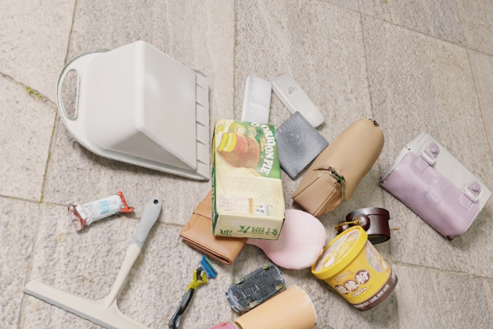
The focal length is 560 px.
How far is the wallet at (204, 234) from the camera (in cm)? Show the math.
Opposite edges: (192, 213), (243, 247)
Actual size ≈ 10.5 cm
Apparent size = √((243 − 192)² + (247 − 213)²) = 61 px
Depth = focal length × actual size ÷ apparent size = 560 × 10.5 ÷ 61 = 96.4 cm
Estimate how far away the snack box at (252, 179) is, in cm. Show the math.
Opposite edges: (247, 121), (246, 237)
Actual size ≈ 20.3 cm
Apparent size = √((247 − 246)² + (237 − 121)²) = 116 px
Depth = focal length × actual size ÷ apparent size = 560 × 20.3 ÷ 116 = 98.0 cm
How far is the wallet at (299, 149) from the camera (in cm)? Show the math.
Opposite edges: (280, 166), (317, 130)
Actual size ≈ 10.4 cm
Apparent size = √((317 − 280)² + (166 − 130)²) = 52 px
Depth = focal length × actual size ÷ apparent size = 560 × 10.4 ÷ 52 = 112.0 cm
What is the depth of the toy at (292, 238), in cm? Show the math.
Opposite edges: (246, 242), (326, 231)
Actual size ≈ 14.5 cm
Apparent size = √((326 − 246)² + (242 − 231)²) = 81 px
Depth = focal length × actual size ÷ apparent size = 560 × 14.5 ÷ 81 = 100.2 cm
